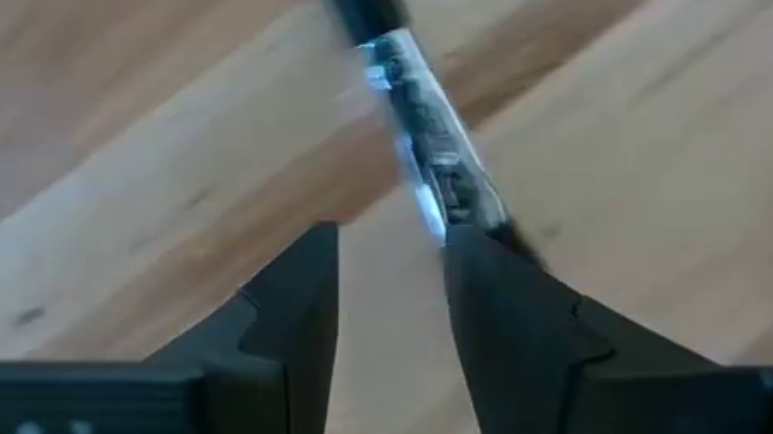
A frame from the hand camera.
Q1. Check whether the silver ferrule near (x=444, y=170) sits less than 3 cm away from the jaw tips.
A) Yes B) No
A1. A)

